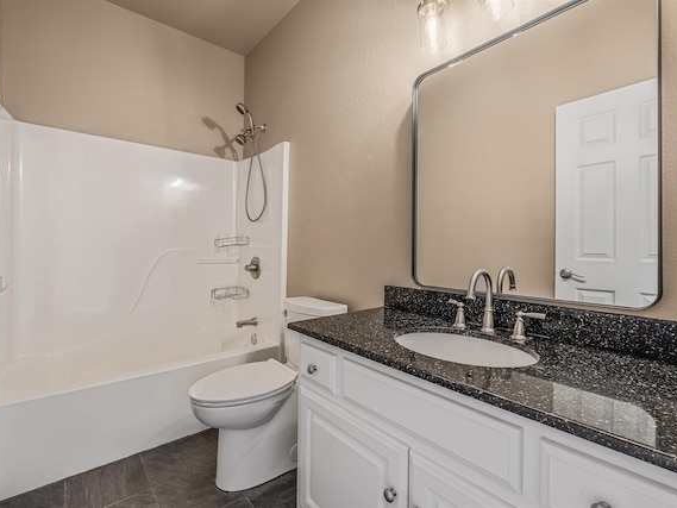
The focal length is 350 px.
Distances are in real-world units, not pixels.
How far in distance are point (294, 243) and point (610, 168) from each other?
171 cm

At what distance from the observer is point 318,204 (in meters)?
2.13

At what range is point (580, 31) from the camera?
1.09m

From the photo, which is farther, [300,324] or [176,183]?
[176,183]

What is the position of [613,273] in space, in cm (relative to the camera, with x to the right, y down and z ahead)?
(79, 6, 103)

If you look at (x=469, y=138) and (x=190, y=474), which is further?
(x=190, y=474)

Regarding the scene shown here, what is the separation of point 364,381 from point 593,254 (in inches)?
30.8

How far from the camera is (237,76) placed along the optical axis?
2967mm

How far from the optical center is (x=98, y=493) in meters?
1.54

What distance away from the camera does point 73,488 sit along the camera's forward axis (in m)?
1.58

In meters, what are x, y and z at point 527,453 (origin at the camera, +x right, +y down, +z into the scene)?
(0.36, 0.39, 0.69)

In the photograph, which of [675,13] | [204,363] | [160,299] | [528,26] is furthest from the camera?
[160,299]

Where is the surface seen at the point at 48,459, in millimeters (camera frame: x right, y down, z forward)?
(-1357, 962, 1596)

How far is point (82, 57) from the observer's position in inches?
88.7

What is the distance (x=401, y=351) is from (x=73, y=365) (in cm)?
223

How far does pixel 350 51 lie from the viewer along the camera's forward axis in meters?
1.91

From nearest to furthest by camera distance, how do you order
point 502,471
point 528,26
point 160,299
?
point 502,471 < point 528,26 < point 160,299

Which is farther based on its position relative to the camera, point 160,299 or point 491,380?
point 160,299

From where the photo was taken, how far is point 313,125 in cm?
217

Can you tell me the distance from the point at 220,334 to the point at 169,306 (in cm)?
45

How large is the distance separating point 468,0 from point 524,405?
1.47 m

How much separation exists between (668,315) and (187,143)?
2.89 meters

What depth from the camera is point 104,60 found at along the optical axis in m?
2.33
